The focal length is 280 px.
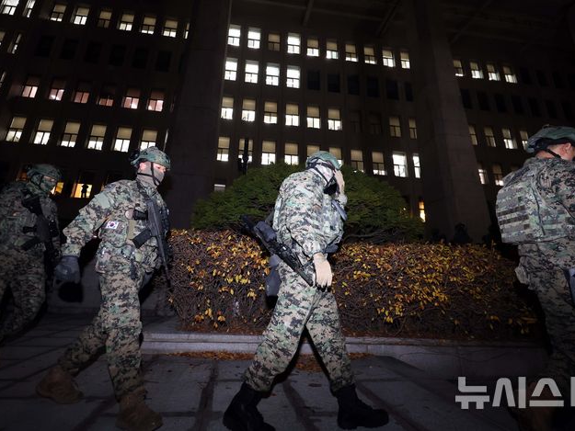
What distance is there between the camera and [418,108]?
13313mm

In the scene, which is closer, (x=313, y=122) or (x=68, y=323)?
(x=68, y=323)

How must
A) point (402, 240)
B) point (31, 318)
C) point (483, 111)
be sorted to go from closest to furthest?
point (31, 318) → point (402, 240) → point (483, 111)

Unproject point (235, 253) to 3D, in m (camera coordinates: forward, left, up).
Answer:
(3.65, 0.70, -0.50)

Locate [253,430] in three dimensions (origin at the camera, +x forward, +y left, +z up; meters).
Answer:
(1.86, 0.23, -1.46)

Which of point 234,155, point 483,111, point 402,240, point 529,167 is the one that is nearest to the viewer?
point 529,167

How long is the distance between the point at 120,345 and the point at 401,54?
2914cm

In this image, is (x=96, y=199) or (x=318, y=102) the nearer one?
(x=96, y=199)

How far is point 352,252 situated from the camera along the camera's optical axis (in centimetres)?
382

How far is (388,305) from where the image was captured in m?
3.80

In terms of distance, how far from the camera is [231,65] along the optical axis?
2083cm

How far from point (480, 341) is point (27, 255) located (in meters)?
5.96

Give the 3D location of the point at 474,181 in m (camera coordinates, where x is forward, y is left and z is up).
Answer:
(11.16, -7.51, 1.36)

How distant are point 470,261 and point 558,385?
6.83 ft

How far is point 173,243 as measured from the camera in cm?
391

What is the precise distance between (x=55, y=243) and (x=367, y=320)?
14.3 ft

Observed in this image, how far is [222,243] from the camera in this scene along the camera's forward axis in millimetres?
3741

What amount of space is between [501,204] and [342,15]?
24684 mm

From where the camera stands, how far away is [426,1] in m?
13.8

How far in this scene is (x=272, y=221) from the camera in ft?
8.72

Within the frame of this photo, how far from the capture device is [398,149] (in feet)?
70.0

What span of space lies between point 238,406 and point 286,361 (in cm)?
44
